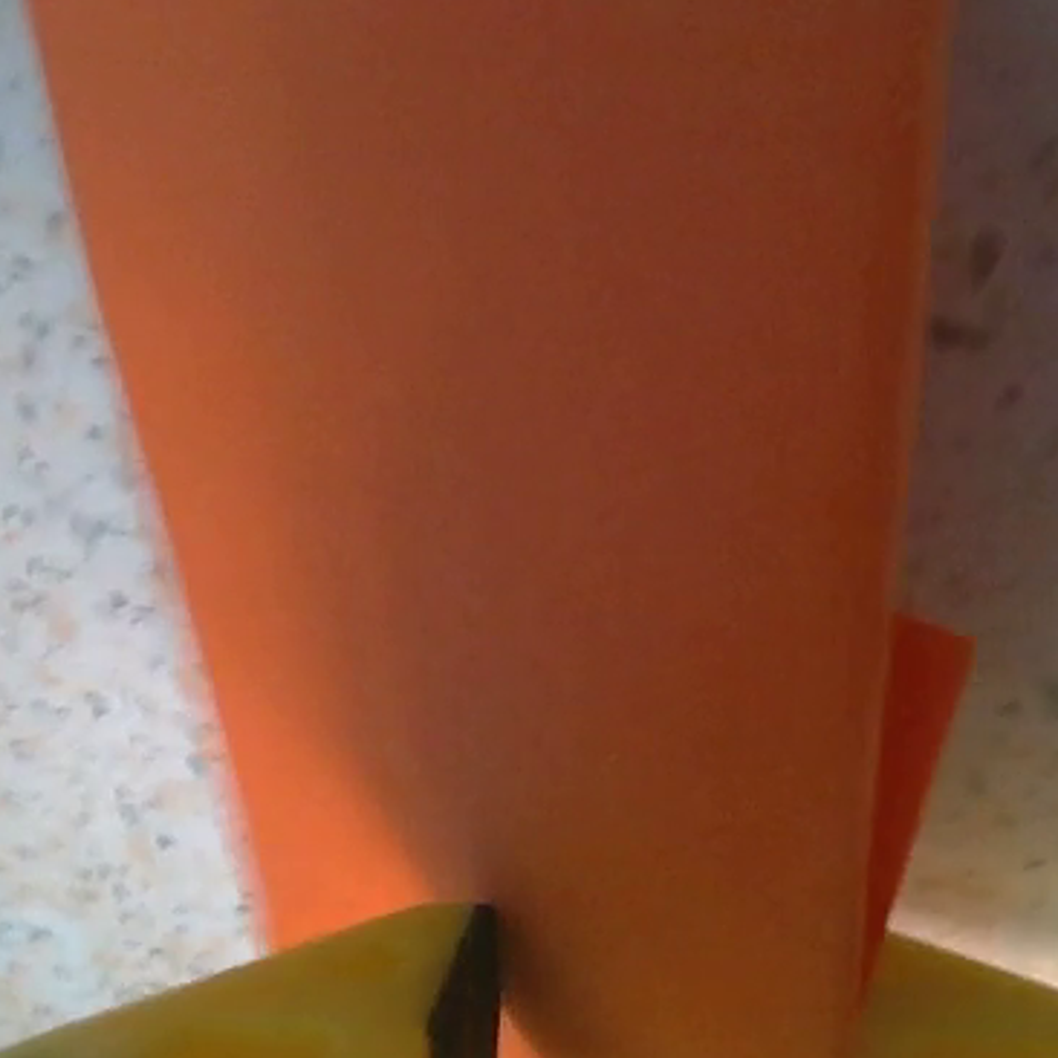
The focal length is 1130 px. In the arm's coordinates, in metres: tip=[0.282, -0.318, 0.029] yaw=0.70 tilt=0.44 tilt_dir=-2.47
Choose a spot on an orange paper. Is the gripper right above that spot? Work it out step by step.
Orange paper: at (501, 174)
Spot straight below the gripper: (622, 955)
Error right in the image ≈ -0.014 m
Error up in the image ≈ 0.060 m
Image right, in the arm's axes = (cos(yaw), sin(yaw)) = (cos(0.70), sin(0.70)) = (0.765, 0.644)
Image up, in the arm's axes = (-sin(yaw), cos(yaw)) = (-0.644, 0.765)
Move = error right * image right + error up * image up = -0.014 * (0.765, 0.644) + 0.060 * (-0.644, 0.765) = (-0.049, 0.037) m
New position = tip + move = (0.282, -0.318) + (-0.049, 0.037) = (0.233, -0.281) m
Length of the move = sqrt((-0.049)^2 + 0.037^2) = 0.061 m
Lined up (within 0.02 m)? 0.061 >= 0.02, so no
